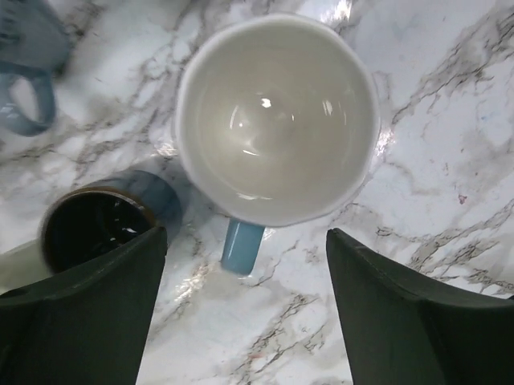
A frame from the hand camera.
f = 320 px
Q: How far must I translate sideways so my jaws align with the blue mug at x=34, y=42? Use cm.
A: left by 11.2 cm
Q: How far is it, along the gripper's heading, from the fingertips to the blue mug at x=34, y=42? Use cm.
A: 8.7 cm
